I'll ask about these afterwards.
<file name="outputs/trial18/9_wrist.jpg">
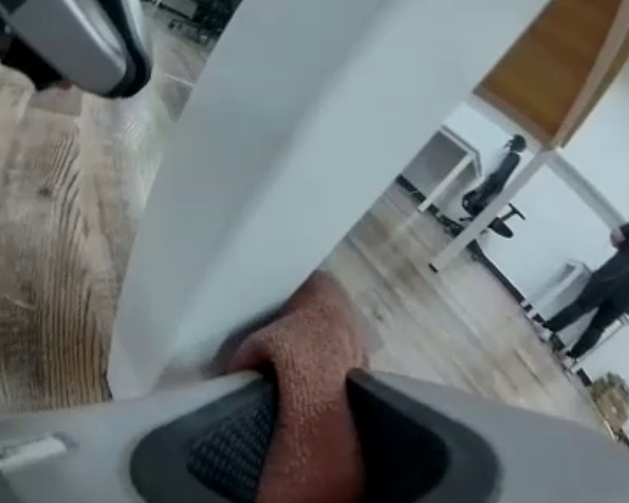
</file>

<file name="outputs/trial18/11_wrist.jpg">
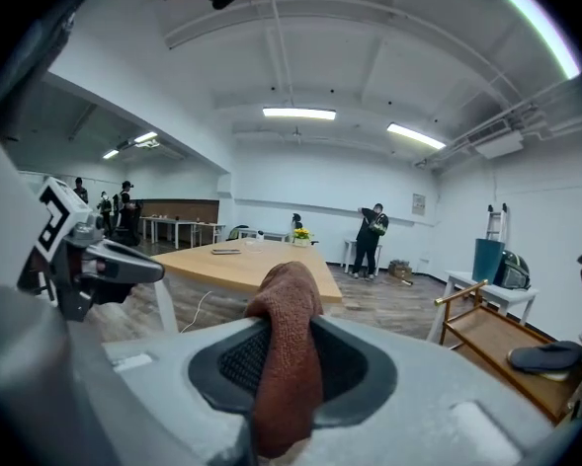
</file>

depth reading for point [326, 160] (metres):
3.41
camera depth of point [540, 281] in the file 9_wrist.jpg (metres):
2.32
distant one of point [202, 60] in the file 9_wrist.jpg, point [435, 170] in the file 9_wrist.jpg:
point [435, 170] in the file 9_wrist.jpg
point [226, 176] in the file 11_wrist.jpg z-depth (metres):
3.53
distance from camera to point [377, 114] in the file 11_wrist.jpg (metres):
2.08
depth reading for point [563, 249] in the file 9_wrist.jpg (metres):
2.15
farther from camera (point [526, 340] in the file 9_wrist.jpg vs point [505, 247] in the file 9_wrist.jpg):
point [505, 247] in the file 9_wrist.jpg
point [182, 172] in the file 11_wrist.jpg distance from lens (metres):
3.90
